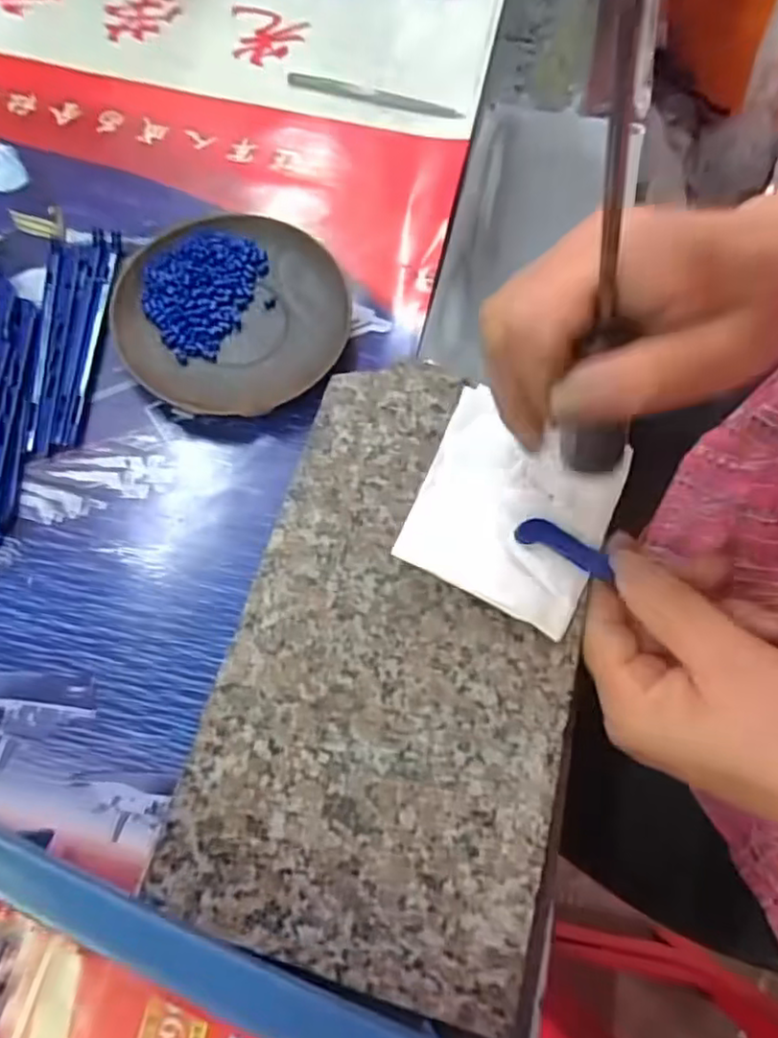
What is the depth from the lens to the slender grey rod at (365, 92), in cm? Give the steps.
Edges: (287, 77), (464, 117)
Real span across the view ≈ 11.0 cm
Apparent span = √((464 - 287)² + (117 - 77)²) = 181 px
Focal length ≈ 650 px
Depth = focal length × real span / apparent span = 650 × 11.0 / 181 = 39.5 cm
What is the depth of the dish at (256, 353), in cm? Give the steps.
Edges: (108, 314), (352, 314)
Real span across the view ≈ 12.3 cm
Apparent span = 352 - 108 = 244 px
Depth = focal length × real span / apparent span = 650 × 12.3 / 244 = 32.8 cm
